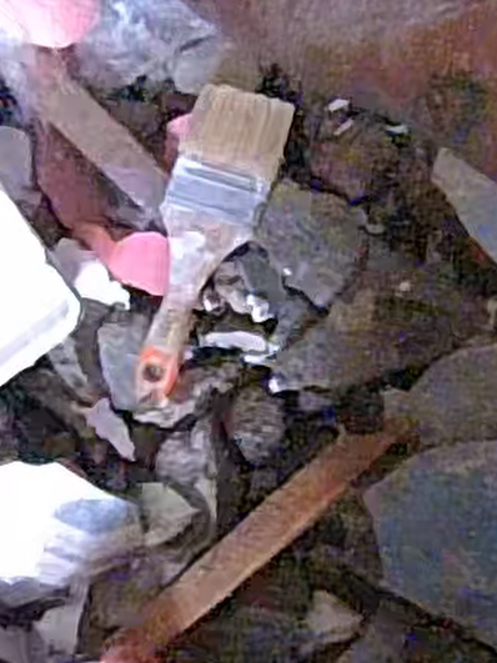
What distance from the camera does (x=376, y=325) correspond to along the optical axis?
57.6 cm

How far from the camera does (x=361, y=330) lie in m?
0.576

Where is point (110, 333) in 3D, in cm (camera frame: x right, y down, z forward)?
(-8.8, 0.1, 62.0)

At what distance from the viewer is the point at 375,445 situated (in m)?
0.558

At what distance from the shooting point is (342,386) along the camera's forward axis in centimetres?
58.7

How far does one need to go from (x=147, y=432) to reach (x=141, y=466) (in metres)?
0.022

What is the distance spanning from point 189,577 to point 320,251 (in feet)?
0.687

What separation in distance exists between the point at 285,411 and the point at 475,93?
380 mm

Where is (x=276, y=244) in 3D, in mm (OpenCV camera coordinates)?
(18, -54, 586)

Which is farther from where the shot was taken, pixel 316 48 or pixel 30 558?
pixel 30 558

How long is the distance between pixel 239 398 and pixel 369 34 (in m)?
0.365

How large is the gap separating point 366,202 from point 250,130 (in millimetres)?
84

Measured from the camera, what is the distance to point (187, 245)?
1.880 ft

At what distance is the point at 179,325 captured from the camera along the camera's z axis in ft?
1.875

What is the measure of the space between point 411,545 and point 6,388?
263mm

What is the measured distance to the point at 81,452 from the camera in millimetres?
614

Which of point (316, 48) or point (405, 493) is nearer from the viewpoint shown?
point (316, 48)

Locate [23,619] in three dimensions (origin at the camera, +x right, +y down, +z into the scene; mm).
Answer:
(-140, 180, 613)

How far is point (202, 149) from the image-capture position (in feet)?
1.898

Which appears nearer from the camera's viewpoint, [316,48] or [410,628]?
[316,48]

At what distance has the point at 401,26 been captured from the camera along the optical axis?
24.4 centimetres
